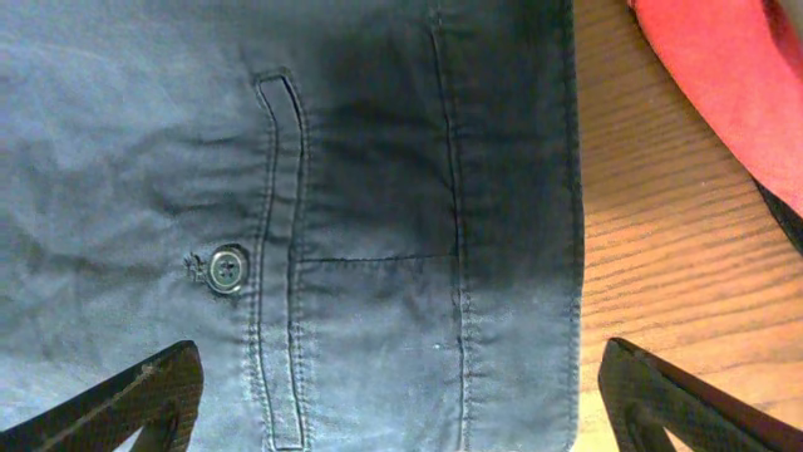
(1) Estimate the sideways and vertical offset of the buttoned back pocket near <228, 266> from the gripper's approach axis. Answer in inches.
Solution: Move the gripper 3.0 inches left and 0.9 inches down.
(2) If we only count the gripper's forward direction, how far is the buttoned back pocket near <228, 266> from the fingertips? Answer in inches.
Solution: 3.4 inches ahead.
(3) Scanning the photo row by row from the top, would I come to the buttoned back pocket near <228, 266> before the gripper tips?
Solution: Yes.
